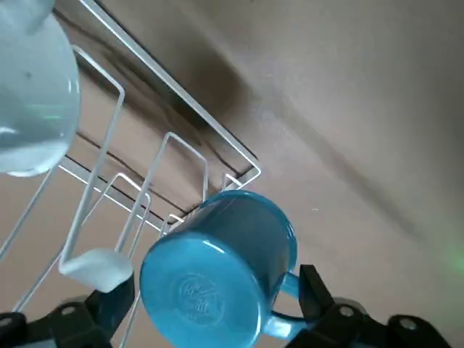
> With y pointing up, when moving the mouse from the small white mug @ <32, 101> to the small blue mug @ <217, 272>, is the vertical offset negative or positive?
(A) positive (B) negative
(B)
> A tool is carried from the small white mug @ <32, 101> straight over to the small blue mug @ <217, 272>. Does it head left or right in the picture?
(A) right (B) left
(A)
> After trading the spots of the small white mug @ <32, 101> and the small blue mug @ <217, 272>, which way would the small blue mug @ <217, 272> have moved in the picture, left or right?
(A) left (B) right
(A)
